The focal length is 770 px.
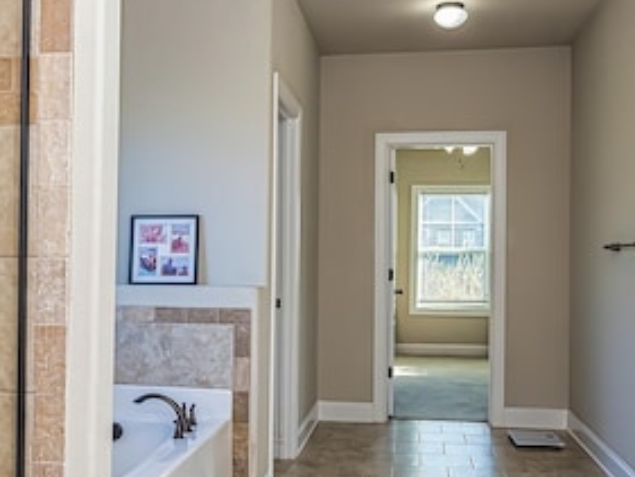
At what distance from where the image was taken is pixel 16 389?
160cm

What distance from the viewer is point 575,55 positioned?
5419mm

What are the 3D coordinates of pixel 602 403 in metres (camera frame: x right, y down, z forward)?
(1.62, 0.95, 4.43)

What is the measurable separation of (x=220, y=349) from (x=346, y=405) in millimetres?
2379

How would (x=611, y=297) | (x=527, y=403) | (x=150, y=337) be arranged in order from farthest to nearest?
(x=527, y=403)
(x=611, y=297)
(x=150, y=337)

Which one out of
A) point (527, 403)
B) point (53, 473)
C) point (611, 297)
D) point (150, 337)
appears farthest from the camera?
point (527, 403)

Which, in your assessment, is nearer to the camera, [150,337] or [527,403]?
[150,337]

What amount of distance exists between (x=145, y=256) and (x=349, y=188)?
2.30 m

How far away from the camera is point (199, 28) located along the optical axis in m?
3.76

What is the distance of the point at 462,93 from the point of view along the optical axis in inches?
222

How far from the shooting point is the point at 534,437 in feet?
16.5

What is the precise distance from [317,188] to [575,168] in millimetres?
1771

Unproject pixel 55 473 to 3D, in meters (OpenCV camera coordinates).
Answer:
(-0.56, 0.50, 1.58)

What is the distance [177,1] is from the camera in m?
3.80

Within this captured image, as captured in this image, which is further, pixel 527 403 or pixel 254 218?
pixel 527 403

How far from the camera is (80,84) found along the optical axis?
5.34ft

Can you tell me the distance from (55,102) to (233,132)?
81.4 inches

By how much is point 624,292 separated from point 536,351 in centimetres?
158

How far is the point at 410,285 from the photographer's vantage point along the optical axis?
394 inches

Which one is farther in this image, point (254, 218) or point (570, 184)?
point (570, 184)

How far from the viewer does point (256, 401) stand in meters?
3.45

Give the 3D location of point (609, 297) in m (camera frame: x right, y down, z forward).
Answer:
(1.61, 0.33, 4.33)

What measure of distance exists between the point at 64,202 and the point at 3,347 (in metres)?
0.34
